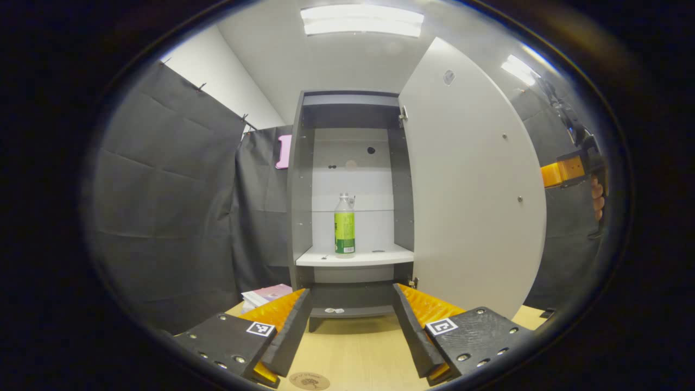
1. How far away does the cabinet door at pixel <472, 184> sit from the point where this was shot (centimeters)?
24.7 centimeters
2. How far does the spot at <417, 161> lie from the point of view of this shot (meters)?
0.460 meters
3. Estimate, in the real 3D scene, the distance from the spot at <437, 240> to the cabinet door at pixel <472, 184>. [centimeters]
18.1 centimeters
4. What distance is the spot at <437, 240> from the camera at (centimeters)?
35.6 centimeters
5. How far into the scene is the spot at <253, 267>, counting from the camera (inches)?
37.8 inches
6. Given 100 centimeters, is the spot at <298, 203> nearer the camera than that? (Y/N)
Y
